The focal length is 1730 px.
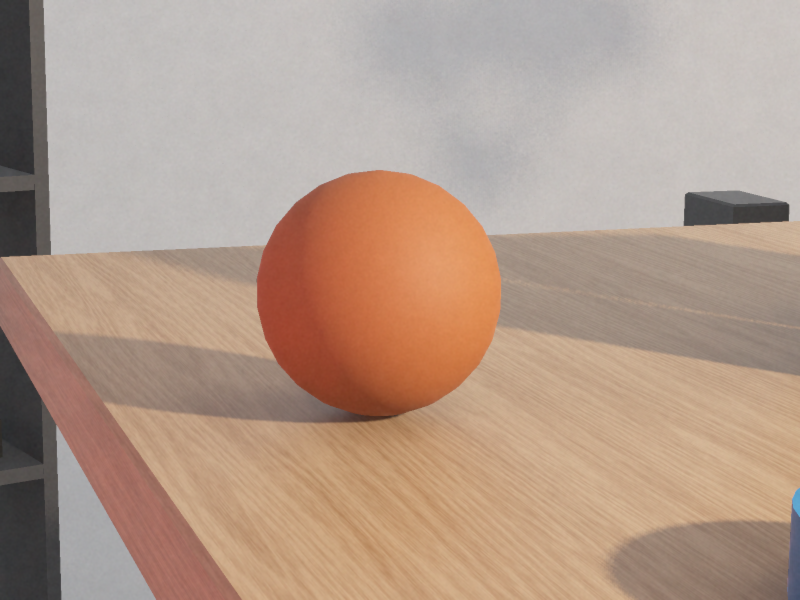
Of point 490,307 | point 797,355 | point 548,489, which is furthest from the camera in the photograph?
point 797,355

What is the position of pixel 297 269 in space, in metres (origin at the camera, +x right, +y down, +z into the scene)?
(-0.026, -0.008, 0.446)

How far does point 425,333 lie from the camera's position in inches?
17.41

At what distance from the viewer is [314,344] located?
44.6 cm

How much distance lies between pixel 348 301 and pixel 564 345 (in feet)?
0.466

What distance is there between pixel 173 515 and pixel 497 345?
0.194 meters

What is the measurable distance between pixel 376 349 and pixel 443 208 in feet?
0.138

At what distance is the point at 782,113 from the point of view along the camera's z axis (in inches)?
152.02

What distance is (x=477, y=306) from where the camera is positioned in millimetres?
451

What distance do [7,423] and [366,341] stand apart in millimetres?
1506

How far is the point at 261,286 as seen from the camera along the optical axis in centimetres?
46.0

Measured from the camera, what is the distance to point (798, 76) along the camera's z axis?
12.597ft

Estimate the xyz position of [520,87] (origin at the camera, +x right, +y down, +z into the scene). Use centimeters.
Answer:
(27.6, -48.8, 396.5)

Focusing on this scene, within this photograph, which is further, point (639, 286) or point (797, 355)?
point (639, 286)

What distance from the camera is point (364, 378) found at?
447 mm

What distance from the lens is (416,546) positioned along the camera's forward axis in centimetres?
36.8

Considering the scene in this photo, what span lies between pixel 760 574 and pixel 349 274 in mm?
137

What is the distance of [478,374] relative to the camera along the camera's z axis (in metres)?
0.522

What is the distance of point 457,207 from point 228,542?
5.06 inches

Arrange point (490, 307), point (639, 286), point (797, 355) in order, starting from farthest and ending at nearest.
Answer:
1. point (639, 286)
2. point (797, 355)
3. point (490, 307)

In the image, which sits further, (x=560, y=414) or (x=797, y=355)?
(x=797, y=355)

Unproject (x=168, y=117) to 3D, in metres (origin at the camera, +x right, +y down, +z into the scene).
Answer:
(-0.555, -0.438, 4.143)
